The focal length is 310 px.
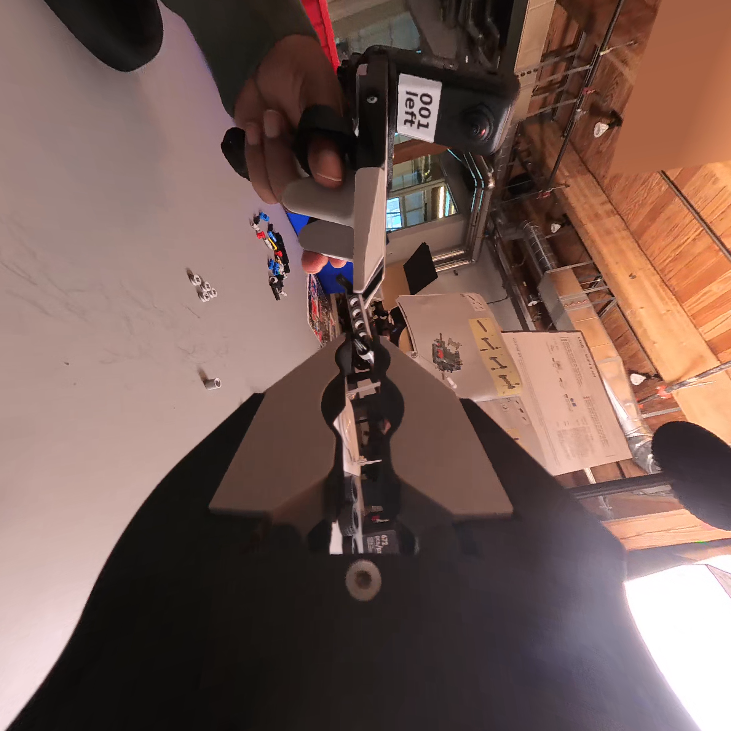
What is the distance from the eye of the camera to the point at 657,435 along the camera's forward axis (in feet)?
4.43

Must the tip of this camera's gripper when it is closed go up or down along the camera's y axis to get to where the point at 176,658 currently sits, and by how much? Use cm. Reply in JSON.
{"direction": "down", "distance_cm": 5.4}

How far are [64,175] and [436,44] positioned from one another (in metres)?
6.90

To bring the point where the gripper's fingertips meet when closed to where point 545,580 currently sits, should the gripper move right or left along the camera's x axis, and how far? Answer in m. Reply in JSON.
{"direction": "right", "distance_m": 0.031}

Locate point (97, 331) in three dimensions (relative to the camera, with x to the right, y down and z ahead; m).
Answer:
(-0.128, -0.016, 0.147)

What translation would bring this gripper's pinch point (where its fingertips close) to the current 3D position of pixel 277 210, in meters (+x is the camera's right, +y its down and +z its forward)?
(-0.138, -0.230, 0.331)

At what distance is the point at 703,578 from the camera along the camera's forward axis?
35.2cm

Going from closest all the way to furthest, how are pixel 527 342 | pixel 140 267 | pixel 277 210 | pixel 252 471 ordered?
pixel 252 471
pixel 140 267
pixel 277 210
pixel 527 342

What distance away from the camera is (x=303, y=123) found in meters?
0.16

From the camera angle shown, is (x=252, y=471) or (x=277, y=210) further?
(x=277, y=210)

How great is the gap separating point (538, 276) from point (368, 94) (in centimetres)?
431.8

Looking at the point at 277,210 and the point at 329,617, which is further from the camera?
the point at 277,210

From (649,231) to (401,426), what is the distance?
422.0 centimetres

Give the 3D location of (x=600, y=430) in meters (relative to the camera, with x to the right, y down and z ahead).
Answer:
(0.477, 0.132, 0.622)

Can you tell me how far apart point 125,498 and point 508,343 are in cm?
63.9

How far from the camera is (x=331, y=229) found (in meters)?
0.21

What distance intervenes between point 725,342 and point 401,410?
149.93 inches

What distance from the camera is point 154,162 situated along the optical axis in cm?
21.5

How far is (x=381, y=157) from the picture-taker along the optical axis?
160 mm

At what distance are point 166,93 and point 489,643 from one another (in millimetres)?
376

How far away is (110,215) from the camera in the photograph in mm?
169

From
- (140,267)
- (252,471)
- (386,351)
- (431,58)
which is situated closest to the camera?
(252,471)

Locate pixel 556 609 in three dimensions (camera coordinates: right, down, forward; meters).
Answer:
(0.029, 0.037, 0.047)

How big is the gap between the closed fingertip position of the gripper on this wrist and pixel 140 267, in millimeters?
143

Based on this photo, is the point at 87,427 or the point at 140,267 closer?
the point at 87,427

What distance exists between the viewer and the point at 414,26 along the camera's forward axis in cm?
499.4

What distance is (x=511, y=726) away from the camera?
3.7 centimetres
